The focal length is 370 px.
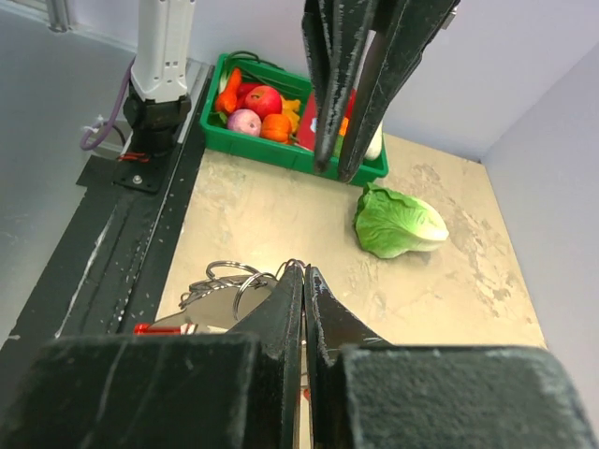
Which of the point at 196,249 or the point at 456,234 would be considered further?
the point at 456,234

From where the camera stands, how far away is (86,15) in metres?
0.744

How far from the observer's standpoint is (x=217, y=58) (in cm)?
81.6

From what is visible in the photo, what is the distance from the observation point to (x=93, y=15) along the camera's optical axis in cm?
74.5

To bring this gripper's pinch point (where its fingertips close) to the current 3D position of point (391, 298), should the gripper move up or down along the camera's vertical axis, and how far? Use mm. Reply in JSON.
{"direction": "down", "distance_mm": 102}

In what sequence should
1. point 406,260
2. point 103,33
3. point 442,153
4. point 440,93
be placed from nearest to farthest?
point 406,260 < point 103,33 < point 440,93 < point 442,153

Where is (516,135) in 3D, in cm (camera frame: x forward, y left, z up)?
(90.5, -51.9, 23.6)

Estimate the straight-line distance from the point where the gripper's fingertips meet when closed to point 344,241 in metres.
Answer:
0.536

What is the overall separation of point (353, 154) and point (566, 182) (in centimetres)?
78.9

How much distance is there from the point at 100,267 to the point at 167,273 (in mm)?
87

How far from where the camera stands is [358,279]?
2.108ft

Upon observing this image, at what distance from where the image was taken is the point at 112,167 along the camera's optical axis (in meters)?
0.596

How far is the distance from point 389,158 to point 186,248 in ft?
1.711

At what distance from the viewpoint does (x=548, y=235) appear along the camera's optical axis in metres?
0.756

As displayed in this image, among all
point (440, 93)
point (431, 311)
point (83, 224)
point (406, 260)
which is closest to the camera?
point (83, 224)

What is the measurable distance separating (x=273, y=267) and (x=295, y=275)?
47.5 centimetres

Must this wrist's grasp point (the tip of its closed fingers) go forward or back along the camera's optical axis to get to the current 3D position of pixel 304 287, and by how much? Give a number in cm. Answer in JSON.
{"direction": "back", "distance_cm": 3.1}

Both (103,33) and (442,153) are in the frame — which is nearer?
(103,33)

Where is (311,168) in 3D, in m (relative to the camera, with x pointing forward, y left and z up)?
(0.727, -0.009, 0.121)

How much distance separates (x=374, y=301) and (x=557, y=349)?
374 millimetres

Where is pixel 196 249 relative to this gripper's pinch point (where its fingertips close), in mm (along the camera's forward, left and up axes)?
(424, 171, -12)

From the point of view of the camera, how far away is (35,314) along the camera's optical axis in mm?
445

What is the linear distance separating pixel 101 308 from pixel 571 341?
2.556 feet

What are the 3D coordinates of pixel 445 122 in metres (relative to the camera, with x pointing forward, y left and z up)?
(0.923, -0.348, 0.272)

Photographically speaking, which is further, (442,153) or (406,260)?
(442,153)

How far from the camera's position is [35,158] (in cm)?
56.0

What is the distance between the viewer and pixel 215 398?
31 millimetres
